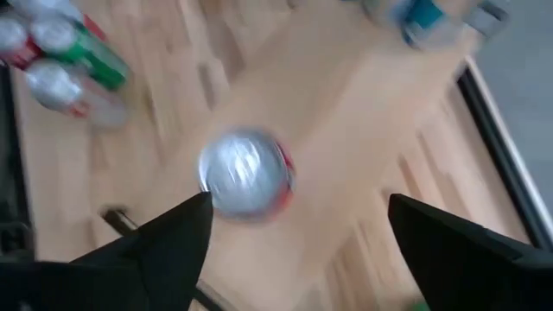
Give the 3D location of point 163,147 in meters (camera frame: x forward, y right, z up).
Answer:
(0.457, -0.193, 0.013)

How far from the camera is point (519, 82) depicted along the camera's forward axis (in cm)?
133.6

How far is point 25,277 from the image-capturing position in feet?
0.11

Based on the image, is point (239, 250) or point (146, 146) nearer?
point (239, 250)

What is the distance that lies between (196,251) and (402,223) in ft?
0.23

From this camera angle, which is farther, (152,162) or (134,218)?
(152,162)

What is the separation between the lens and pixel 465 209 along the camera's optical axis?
42.2 cm

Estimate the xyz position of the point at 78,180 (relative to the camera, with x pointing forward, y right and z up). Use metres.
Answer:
(0.452, -0.333, -0.041)

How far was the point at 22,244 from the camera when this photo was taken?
427 mm

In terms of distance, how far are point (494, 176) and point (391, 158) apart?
0.829ft

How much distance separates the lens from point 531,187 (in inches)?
16.12

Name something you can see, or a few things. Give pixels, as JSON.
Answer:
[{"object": "red can", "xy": [246, 173]}]

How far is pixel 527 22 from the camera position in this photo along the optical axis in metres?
1.39

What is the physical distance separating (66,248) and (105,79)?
271mm

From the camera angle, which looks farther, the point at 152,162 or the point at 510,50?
the point at 510,50

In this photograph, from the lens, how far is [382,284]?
0.41 meters

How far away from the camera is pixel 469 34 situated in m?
0.32

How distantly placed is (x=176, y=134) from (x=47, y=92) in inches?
6.74
